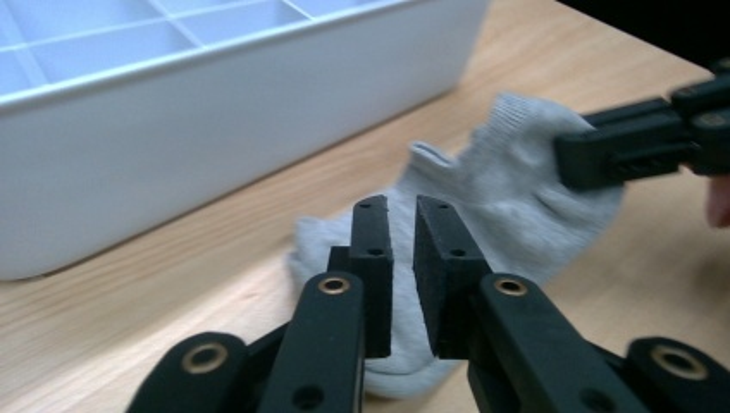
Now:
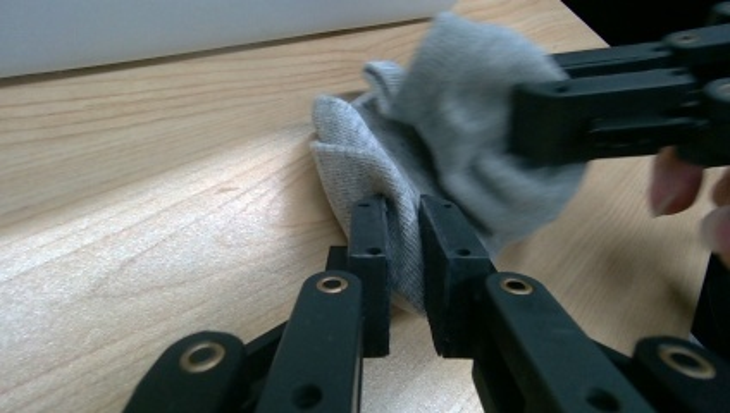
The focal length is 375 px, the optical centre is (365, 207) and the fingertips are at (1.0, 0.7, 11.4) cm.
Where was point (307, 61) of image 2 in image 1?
[320, 171]
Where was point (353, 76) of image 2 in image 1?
[362, 174]
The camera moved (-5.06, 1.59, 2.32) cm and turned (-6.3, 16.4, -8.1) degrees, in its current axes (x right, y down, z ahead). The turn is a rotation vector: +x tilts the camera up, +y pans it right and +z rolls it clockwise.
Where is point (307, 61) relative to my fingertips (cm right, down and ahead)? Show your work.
In image 1: (320, 171)
Lens distortion: small
With the camera's turn undone = (320, 171) rotated by (6.3, -16.4, 8.1) degrees = (212, 109)
Parallax in x = 212 − 307 = -95 px
Pixels from centre = 212 − 365 = -153 px
Depth = (focal length × move right − pixels from centre × move ahead) / parallax = (375 × (-5.06) − (-153) × 2.32) / (-95) = (-1897.5 − (-354.96)) / (-95) = -1542.54 / (-95) = 16.2 cm
Right of the camera = (x − centre x) × depth / focal length = (307 − 365) × 16.2 / 375 = -2.5 cm
Down from the camera = (y − centre y) × depth / focal length = (61 − 207) × 16.2 / 375 = -6.3 cm
Offset = (right, down, depth) − fingertips = (-2.5, -6.3, 16.2) − (1.0, 0.7, 11.4) = (-3.5, -7.0, 4.8) cm
Would closing now pinch that exact spot? no
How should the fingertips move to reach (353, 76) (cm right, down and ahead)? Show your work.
In image 1: (362, 174)
Lens distortion: small
With the camera's turn undone = (362, 174) rotated by (6.3, -16.4, 8.1) degrees = (259, 121)
Parallax in x = 259 − 353 = -94 px
Pixels from centre = 259 − 365 = -106 px
Depth = (focal length × move right − pixels from centre × move ahead) / parallax = (375 × (-5.06) − (-106) × 2.32) / (-94) = (-1897.5 − (-245.92)) / (-94) = -1651.58 / (-94) = 17.6 cm
Right of the camera = (x − centre x) × depth / focal length = (353 − 365) × 17.6 / 375 = -0.6 cm
Down from the camera = (y − centre y) × depth / focal length = (76 − 207) × 17.6 / 375 = -6.1 cm
Offset = (right, down, depth) − fingertips = (-0.6, -6.1, 17.6) − (1.0, 0.7, 11.4) = (-1.6, -6.8, 6.2) cm
Would closing now pinch that exact spot? no
